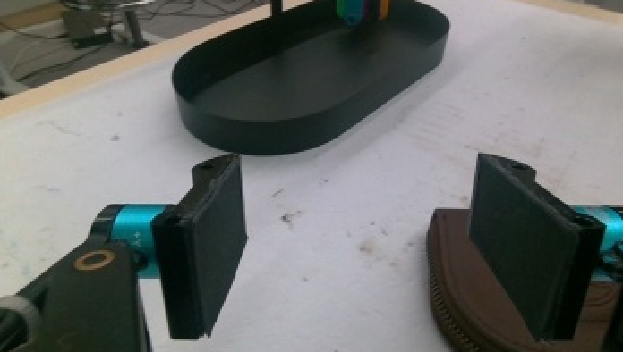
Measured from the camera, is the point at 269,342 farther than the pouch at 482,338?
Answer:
Yep
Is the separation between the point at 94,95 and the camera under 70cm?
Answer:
Yep
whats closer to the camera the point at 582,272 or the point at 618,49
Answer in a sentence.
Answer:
The point at 582,272 is the nearer one.
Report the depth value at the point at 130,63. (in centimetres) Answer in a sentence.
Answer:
The depth is 41.3cm.
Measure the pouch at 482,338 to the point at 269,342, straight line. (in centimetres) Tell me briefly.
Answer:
Straight line: 9.3cm.
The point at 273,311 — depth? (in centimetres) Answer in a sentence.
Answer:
That's 19.1cm.
